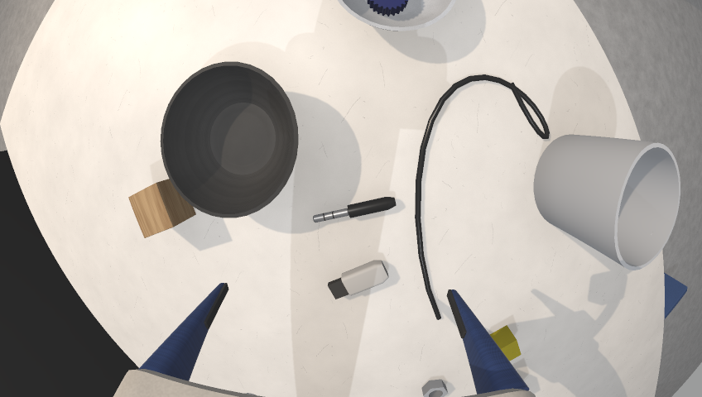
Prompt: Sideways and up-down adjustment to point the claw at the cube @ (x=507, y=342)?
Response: Shift it 0.164 metres right and 0.144 metres down.

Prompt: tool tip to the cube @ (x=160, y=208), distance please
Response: Around 0.177 metres to the cube @ (x=160, y=208).

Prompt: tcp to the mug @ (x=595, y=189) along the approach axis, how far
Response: 0.044 metres in the pointing direction.

